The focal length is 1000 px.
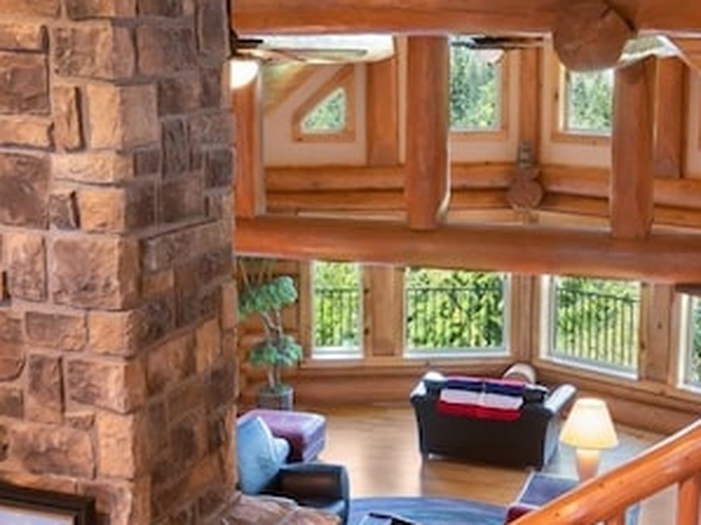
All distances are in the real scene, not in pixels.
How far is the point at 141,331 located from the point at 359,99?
806 centimetres

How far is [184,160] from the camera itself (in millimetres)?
2679

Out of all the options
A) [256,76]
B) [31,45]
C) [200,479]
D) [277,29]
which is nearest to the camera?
[31,45]

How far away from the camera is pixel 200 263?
2804mm

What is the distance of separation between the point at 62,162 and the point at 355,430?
770cm

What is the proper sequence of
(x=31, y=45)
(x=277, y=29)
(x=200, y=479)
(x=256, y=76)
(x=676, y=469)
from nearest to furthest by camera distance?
1. (x=676, y=469)
2. (x=31, y=45)
3. (x=200, y=479)
4. (x=277, y=29)
5. (x=256, y=76)

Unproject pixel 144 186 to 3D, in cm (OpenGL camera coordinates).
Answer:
(-51, 19, -251)

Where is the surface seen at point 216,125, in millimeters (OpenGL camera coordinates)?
(-377, 390, -2841)

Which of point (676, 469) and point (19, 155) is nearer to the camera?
point (676, 469)

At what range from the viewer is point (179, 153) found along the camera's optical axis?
2.66m

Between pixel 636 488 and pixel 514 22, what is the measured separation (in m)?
3.27

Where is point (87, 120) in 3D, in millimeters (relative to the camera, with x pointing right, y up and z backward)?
(-627, 341, -2420)

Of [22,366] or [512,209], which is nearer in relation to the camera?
[22,366]

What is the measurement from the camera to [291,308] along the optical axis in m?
10.8

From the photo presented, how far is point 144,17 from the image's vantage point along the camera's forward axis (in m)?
2.45

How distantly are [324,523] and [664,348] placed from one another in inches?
289

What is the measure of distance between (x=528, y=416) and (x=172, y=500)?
6.16 metres

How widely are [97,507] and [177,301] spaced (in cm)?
55

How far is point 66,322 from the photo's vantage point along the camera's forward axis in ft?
8.36

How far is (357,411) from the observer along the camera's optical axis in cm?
1045

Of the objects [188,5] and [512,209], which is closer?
[188,5]

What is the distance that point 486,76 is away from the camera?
1037cm

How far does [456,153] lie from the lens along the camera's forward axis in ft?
34.0
